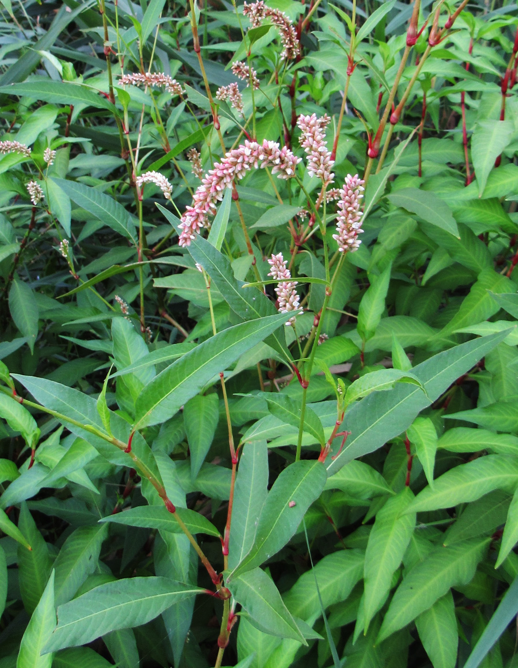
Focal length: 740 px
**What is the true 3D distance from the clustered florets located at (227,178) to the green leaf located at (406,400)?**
approx. 129 millimeters

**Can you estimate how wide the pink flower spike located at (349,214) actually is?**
approx. 10 millimeters

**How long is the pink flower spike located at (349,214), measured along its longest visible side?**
approx. 35 millimeters

